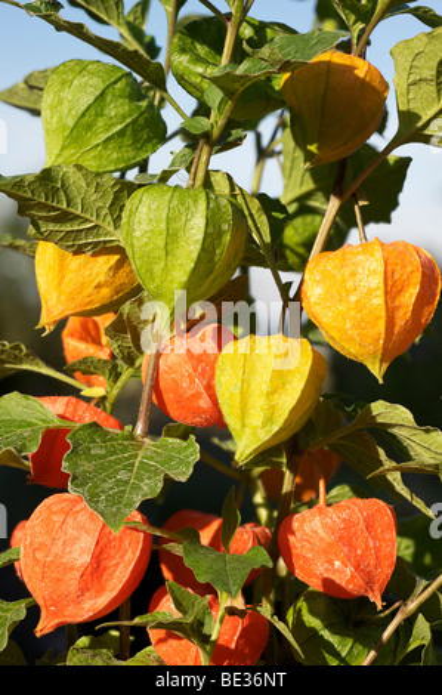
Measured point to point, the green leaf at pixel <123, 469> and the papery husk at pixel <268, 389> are 62 millimetres apart.
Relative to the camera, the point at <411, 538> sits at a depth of 597 millimetres.
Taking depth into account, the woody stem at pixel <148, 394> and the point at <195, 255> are 64 millimetres apart.
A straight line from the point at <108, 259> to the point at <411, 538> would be 216 millimetres long.
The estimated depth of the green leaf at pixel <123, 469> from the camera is 444 millimetres.
